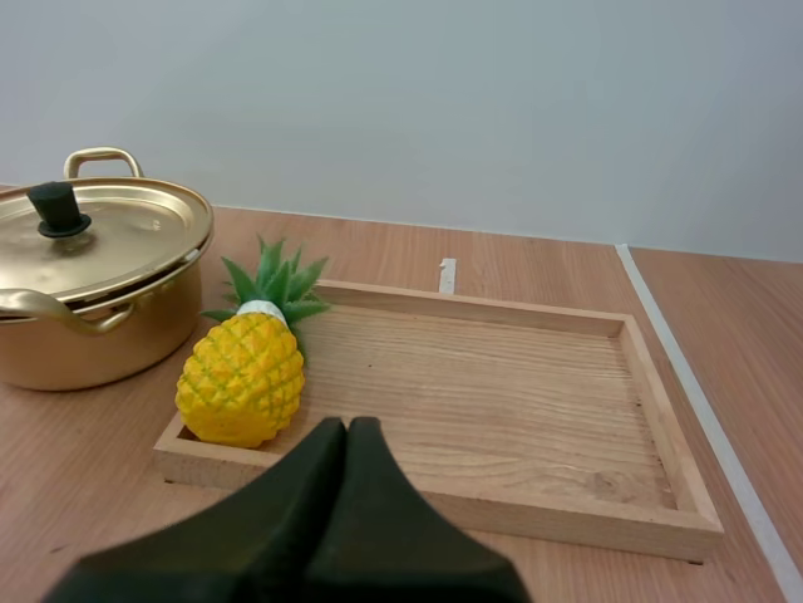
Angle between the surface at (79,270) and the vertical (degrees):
86°
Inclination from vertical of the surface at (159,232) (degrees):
83°
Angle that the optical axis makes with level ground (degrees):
35°
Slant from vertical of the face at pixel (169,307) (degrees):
14°
